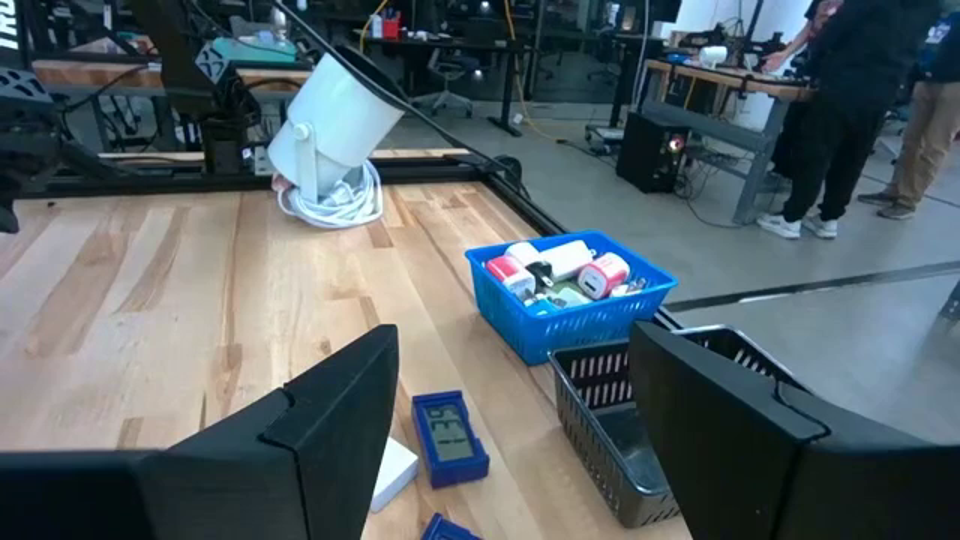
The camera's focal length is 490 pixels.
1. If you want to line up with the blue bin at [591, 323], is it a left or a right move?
I'd say right.
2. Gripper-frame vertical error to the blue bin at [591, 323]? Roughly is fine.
Go 117 millimetres down.
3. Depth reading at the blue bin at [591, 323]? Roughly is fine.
Approximately 381 millimetres.
